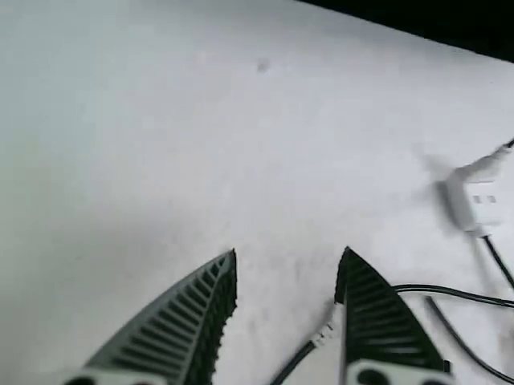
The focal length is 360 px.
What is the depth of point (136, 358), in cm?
8.1
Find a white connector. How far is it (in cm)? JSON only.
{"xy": [470, 184], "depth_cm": 27.0}
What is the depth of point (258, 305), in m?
0.24
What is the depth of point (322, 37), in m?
0.37
